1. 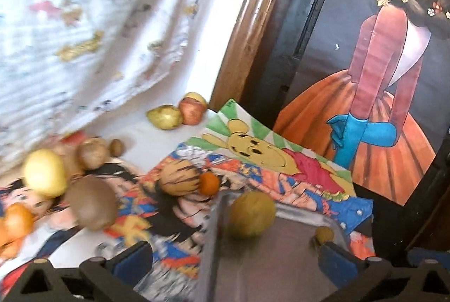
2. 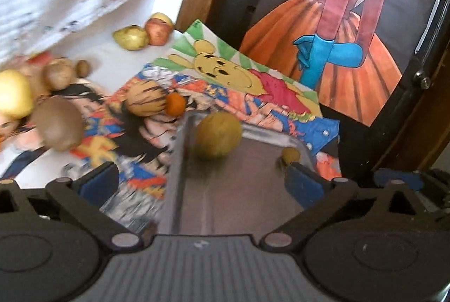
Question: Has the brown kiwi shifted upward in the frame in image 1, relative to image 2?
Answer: no

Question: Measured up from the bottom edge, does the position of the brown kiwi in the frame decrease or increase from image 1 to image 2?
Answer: increase

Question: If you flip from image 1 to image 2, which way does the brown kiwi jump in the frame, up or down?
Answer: up

